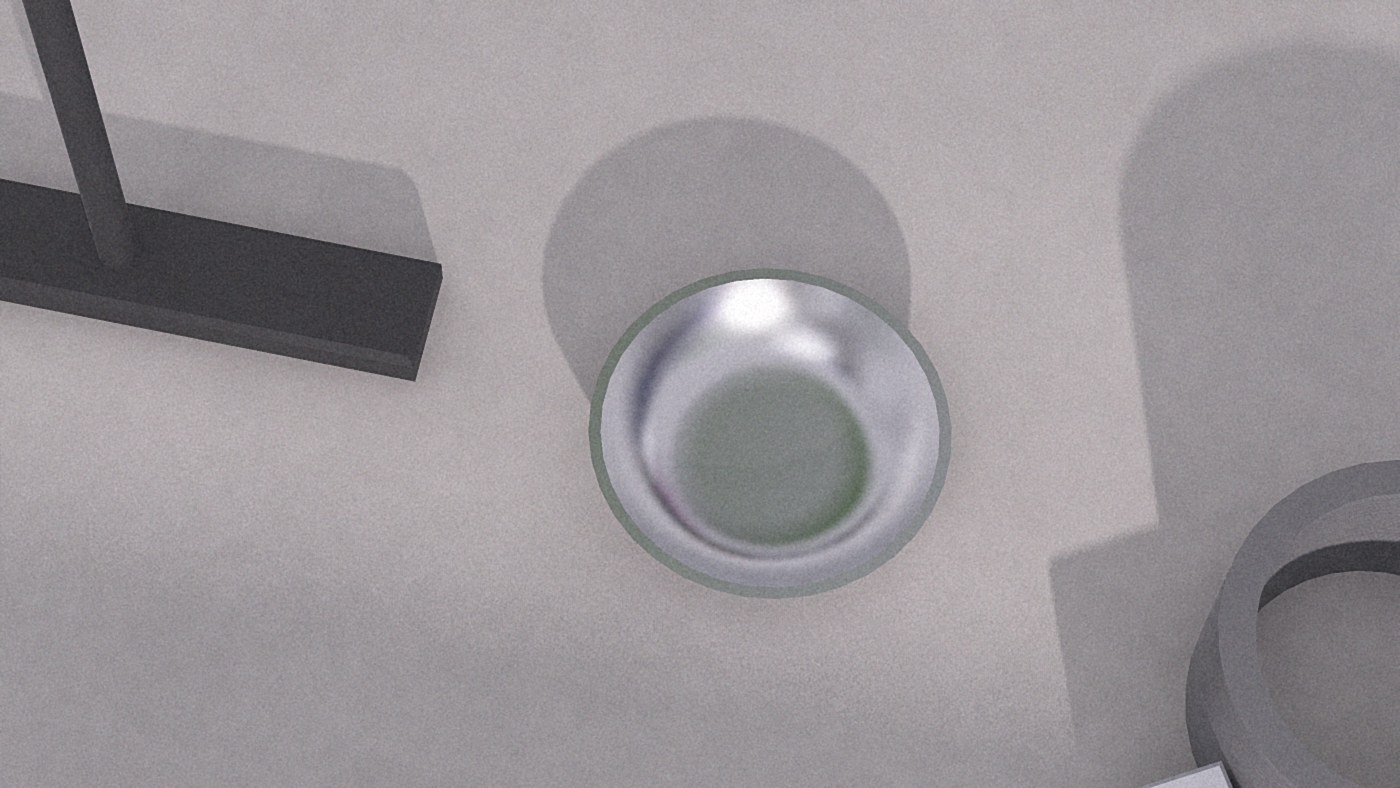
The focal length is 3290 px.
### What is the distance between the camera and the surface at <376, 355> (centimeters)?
About 82.0 cm

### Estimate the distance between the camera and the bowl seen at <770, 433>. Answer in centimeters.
About 82.2 cm

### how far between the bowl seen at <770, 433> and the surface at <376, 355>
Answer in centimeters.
About 10.0 cm

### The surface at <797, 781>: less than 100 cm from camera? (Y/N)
Y

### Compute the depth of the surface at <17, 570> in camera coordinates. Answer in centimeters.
About 80.5 cm

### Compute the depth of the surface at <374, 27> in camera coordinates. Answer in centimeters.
About 87.4 cm

